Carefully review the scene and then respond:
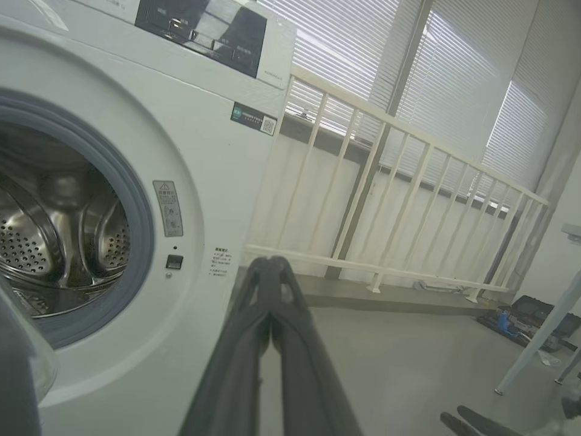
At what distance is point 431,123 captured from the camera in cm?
170.5

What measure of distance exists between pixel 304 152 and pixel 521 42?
1.636 meters

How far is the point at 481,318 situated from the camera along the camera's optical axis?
6.292 ft

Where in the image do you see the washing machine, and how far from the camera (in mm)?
[229,182], 411 mm

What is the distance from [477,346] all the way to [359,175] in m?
1.075

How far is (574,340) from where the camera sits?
1.933 meters

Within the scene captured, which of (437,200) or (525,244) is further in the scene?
(525,244)

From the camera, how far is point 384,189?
1567 millimetres

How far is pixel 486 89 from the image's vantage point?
1808 mm

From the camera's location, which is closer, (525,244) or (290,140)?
(290,140)

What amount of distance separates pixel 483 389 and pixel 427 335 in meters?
0.347

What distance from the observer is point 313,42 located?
51.73 inches

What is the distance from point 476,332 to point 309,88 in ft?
5.412

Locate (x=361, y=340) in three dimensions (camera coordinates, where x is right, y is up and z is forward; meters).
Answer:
(0.302, -0.528, 1.313)

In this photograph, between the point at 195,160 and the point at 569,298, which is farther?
the point at 569,298

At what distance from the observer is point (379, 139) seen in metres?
1.454

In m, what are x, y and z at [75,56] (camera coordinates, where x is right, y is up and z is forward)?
(-0.227, 0.172, 0.295)

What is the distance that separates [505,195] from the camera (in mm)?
1979
